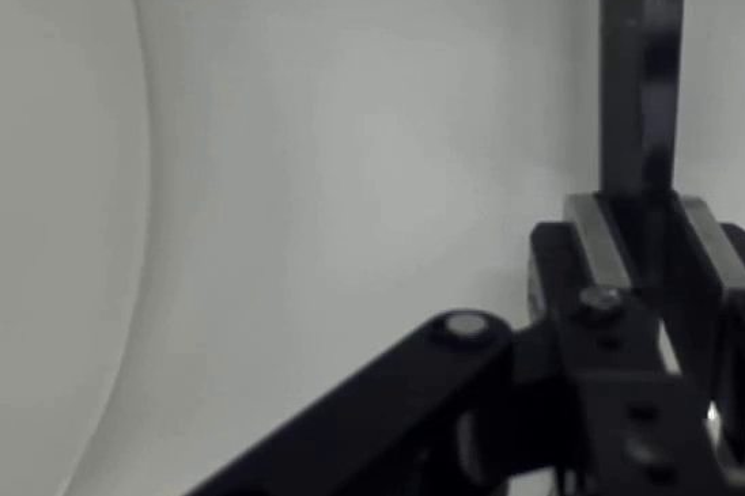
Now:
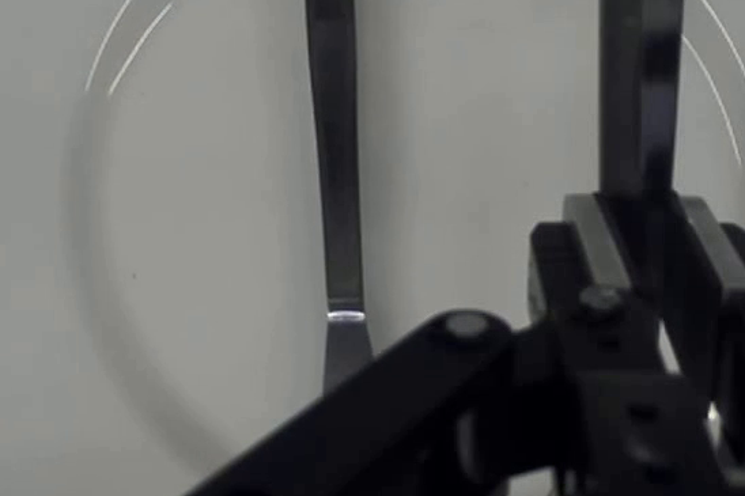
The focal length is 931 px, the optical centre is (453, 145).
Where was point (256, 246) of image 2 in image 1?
out of view
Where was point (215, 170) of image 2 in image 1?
out of view
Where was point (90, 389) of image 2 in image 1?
out of view
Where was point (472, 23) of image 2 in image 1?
out of view
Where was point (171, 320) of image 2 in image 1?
out of view
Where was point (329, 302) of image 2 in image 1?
out of view
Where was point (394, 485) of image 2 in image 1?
on the gripper
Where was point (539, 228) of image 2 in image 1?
on the gripper
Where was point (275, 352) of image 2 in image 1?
out of view
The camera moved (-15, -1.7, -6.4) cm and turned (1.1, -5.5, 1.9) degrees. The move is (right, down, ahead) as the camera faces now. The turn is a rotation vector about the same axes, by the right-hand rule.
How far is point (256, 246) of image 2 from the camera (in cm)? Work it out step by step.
Match in image 1: out of view, so can't triangulate
Estimated depth ≈ 24.5 cm
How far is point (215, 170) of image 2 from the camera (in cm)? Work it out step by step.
Match in image 1: out of view, so can't triangulate
Estimated depth ≈ 24.2 cm
